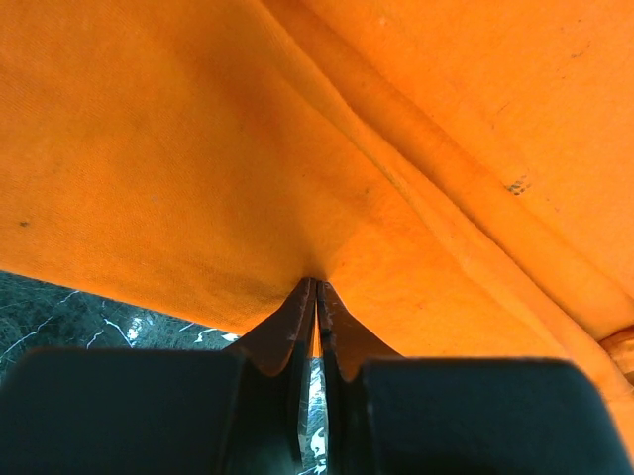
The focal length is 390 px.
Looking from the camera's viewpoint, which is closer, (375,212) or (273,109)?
(273,109)

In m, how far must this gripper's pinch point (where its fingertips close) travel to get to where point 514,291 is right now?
0.095

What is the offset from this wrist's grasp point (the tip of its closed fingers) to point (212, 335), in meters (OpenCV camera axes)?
(-0.040, 0.018, 0.003)

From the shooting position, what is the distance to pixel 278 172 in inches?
4.72

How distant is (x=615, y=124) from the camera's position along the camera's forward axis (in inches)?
5.73

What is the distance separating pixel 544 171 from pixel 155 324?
15.8 cm

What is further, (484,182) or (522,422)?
(484,182)

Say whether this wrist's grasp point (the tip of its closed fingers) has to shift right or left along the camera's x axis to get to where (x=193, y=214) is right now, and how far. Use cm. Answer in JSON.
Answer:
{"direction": "left", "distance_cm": 3.6}

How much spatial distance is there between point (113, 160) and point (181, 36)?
1.46 inches

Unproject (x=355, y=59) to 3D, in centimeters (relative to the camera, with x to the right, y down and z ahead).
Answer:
(1.0, -5.1, 10.9)

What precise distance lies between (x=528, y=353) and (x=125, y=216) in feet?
0.718

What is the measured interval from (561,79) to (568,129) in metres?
0.021

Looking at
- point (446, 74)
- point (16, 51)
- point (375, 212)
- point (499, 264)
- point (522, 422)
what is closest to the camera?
point (522, 422)

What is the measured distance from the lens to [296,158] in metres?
0.119

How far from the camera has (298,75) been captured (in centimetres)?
10.6

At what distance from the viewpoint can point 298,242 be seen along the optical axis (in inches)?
5.39

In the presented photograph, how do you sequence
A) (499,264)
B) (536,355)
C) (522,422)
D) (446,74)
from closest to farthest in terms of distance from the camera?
(522,422)
(446,74)
(499,264)
(536,355)

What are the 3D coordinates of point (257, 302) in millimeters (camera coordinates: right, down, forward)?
(-23, 23, 144)

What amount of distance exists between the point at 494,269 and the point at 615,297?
0.111 meters

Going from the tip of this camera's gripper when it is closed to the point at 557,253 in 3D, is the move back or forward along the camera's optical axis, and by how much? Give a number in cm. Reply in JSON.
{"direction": "forward", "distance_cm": 3.3}

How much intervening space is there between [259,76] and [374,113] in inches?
1.46

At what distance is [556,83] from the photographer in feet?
0.420

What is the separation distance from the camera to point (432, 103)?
121 millimetres

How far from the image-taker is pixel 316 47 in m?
0.105

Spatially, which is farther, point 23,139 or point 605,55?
point 605,55

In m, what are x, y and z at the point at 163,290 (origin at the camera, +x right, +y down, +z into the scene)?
(-0.051, 0.016, 0.127)

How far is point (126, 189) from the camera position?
108 mm
